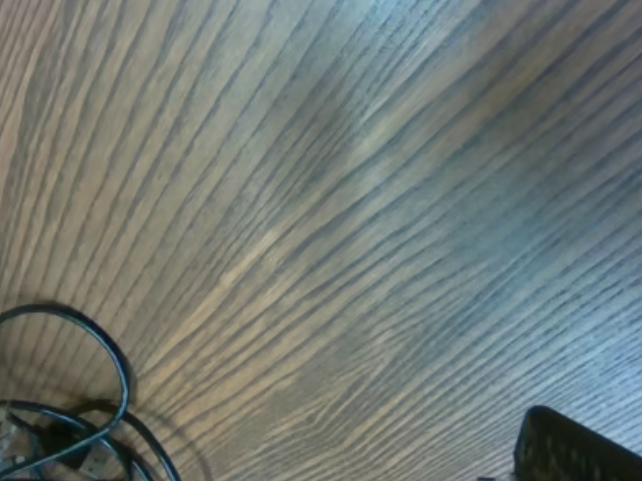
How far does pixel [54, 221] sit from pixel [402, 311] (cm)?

That's roughly 16.7 centimetres.

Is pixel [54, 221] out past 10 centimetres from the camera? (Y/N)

Y

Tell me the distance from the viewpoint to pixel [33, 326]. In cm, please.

I'd estimate 27.9 centimetres.

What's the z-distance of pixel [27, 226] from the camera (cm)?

Around 25.0 centimetres.

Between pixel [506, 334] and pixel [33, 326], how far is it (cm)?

Around 24.0 centimetres, point to point.

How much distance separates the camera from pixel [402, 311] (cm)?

That's 21.3 centimetres.

